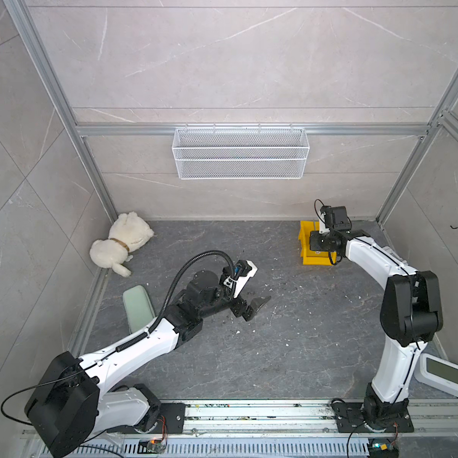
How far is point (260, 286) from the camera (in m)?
1.021
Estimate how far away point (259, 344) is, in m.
0.886
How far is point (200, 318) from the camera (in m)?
0.621
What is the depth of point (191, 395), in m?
0.792
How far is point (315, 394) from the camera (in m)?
0.793
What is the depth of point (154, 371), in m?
0.834
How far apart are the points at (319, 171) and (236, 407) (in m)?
0.859
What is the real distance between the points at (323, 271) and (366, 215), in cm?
40.8
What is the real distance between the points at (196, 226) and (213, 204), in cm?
12.3
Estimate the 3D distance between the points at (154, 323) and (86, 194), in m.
0.727
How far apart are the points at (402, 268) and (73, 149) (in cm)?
105.6
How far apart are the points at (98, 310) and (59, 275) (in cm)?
17.8
